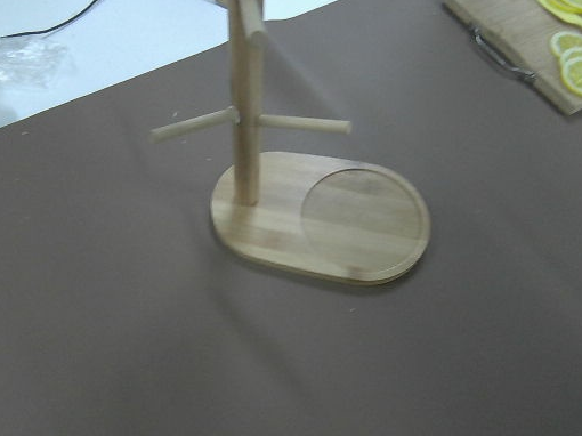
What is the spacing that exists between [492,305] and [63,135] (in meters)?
0.47

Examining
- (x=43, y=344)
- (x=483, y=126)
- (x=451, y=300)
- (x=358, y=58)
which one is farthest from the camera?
(x=358, y=58)

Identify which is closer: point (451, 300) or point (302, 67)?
point (451, 300)

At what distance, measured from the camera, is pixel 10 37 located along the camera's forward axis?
798mm

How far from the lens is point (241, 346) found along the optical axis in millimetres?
460

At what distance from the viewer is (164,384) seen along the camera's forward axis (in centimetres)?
43.9

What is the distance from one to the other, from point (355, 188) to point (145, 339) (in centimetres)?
25.1

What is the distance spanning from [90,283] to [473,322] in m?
0.35

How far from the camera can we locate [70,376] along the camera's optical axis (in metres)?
0.44

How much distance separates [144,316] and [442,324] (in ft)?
0.88

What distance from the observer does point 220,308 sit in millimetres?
477

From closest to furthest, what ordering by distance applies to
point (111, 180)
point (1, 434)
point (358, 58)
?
1. point (1, 434)
2. point (111, 180)
3. point (358, 58)

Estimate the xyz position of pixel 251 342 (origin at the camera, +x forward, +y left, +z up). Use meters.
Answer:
(0.462, 0.034, -0.109)

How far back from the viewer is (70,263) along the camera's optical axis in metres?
0.49

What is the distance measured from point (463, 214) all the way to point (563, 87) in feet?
0.73

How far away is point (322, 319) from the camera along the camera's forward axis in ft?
1.56

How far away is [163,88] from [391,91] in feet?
0.88

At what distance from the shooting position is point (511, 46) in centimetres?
66.6

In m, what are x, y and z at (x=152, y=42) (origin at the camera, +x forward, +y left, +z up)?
(0.810, 0.212, 0.268)

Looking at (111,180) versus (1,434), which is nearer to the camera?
(1,434)

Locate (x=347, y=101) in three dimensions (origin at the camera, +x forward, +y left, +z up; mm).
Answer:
(623, -66, 137)

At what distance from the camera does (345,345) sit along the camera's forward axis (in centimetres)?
46.5

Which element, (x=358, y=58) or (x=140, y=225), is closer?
(x=140, y=225)
